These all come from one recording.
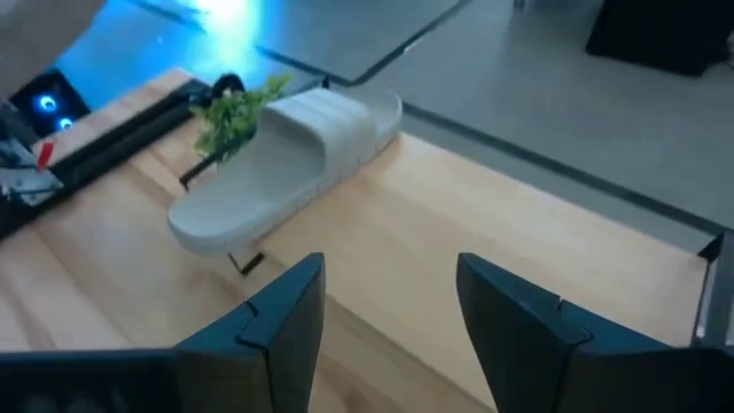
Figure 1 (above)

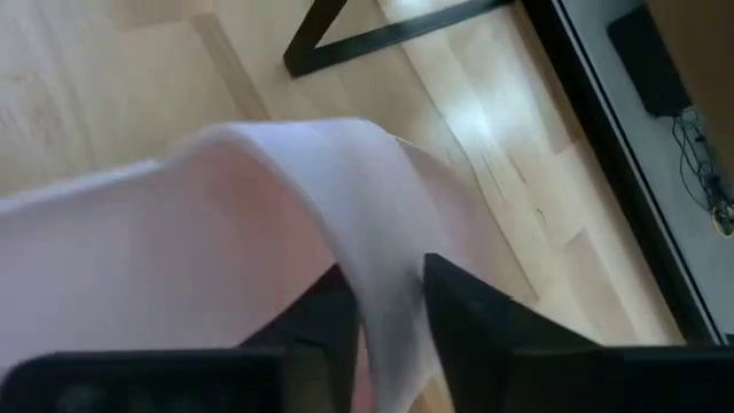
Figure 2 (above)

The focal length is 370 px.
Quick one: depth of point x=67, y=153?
Approx. 13.5 cm
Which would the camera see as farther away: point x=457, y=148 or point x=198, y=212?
Point x=457, y=148
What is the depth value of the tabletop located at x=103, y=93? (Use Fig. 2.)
Approx. 14.4 cm
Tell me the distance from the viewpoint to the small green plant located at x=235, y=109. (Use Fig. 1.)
Approx. 47.2 cm
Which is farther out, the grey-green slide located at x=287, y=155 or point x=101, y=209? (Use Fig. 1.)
Point x=101, y=209
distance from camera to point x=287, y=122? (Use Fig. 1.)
Approx. 34.8 cm
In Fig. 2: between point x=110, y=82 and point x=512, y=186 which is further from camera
Point x=512, y=186
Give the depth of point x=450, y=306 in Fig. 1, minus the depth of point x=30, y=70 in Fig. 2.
15.2 cm
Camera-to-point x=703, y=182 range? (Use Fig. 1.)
Approx. 163.0 cm
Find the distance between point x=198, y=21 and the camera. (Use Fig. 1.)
Approx. 296.5 cm
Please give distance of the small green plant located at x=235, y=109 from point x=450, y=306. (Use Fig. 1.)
Approx. 35.5 cm
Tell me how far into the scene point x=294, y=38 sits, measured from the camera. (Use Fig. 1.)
Approx. 268.8 cm
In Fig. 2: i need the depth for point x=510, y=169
Approx. 24.2 cm
